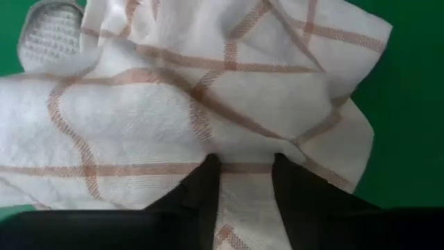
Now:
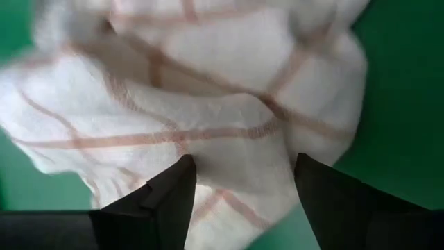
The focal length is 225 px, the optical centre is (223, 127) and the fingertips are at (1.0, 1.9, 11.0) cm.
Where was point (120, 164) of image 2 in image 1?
[129, 198]
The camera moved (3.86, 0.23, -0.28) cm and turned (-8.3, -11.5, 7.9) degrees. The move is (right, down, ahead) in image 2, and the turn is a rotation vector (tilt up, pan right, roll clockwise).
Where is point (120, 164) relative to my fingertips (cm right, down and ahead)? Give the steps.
In image 1: (129, 198)
Lens distortion: small
With the camera's turn undone = (129, 198) rotated by (8.3, 11.5, -7.9) degrees = (188, 169)
Parallax in x = 188 - 120 = 68 px
Pixels from centre = 188 - 223 = -35 px
Depth = (focal length * move right - pixels from centre * move ahead) / parallax = (225 * 3.86 - (-35) * (-0.28)) / 68 = (868.5 - 9.8) / 68 = 858.7 / 68 = 12.6 cm
Right of the camera = (x - centre x) * depth / focal length = (120 - 223) * 12.6 / 225 = -5.8 cm
Down from the camera = (y - centre y) * depth / focal length = (164 - 127) * 12.6 / 225 = 2.1 cm
Offset = (right, down, depth) - fingertips = (-5.8, 2.1, 12.6) - (1.0, 1.9, 11.0) = (-6.8, 0.2, 1.6) cm
Is that point where the fingertips would close? no
